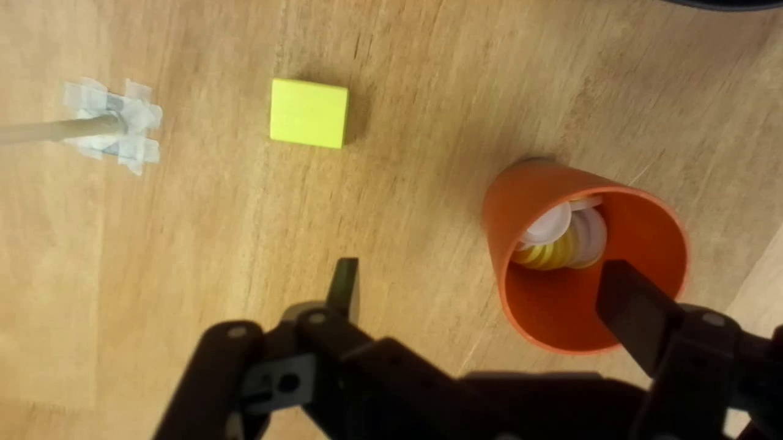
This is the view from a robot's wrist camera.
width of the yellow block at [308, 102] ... 3.4 centimetres.
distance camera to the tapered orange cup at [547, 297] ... 22.4 centimetres.
